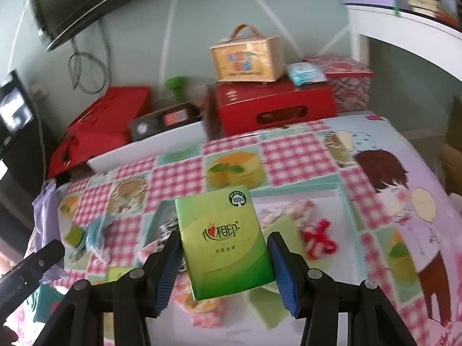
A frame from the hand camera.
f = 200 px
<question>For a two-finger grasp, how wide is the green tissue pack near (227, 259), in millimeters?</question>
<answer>44</answer>
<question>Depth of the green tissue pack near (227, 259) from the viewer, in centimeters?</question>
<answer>10.0</answer>
